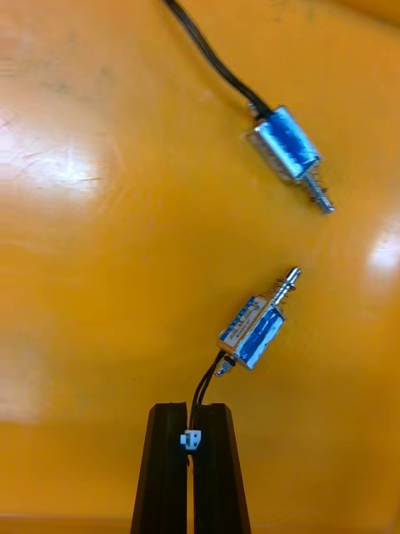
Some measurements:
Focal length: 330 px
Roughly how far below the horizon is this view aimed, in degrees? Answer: approx. 74°
